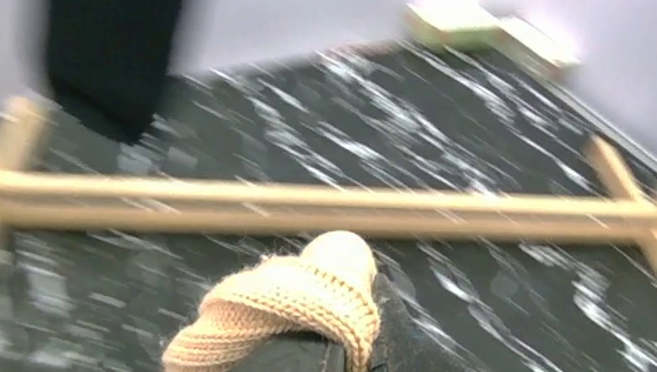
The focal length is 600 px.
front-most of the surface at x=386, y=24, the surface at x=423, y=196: the surface at x=423, y=196
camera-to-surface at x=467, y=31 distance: 32 inches
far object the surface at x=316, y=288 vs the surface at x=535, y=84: the surface at x=535, y=84
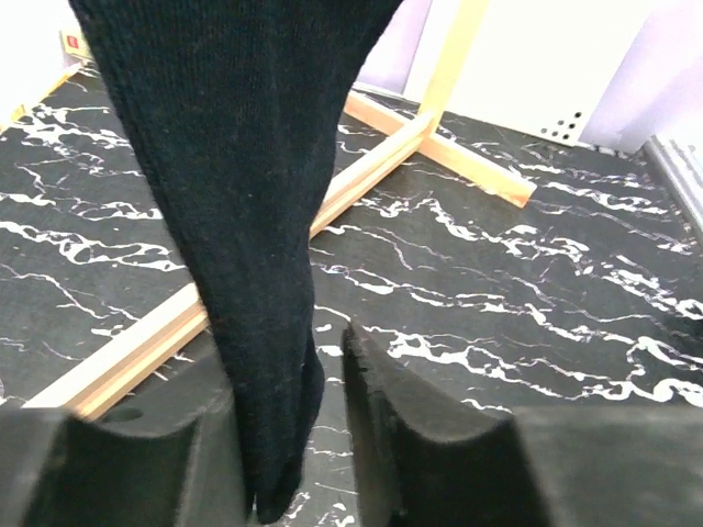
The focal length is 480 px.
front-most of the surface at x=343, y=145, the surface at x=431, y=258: the surface at x=431, y=258
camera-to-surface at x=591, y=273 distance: 19 inches
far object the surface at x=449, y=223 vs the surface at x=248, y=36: the surface at x=449, y=223
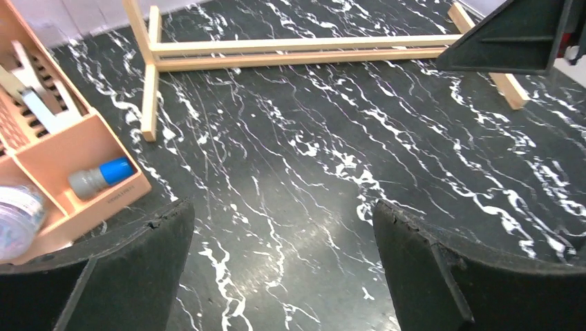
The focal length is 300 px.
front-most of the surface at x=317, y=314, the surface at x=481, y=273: the surface at x=481, y=273
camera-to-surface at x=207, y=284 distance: 13 inches
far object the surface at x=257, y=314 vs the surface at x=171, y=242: the surface at x=257, y=314
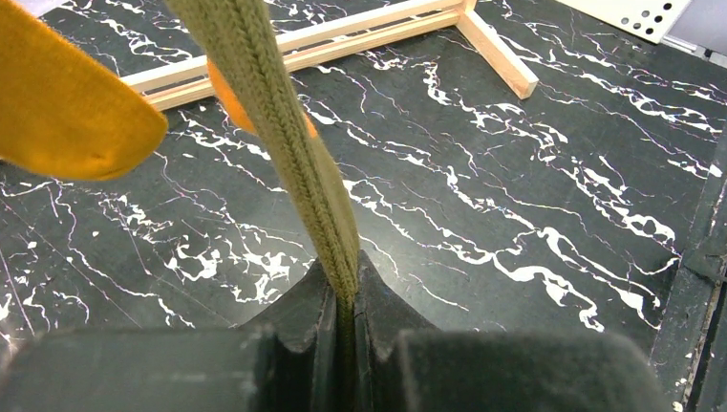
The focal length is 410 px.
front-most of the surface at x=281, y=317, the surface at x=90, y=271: the surface at x=281, y=317
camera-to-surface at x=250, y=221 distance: 14 inches
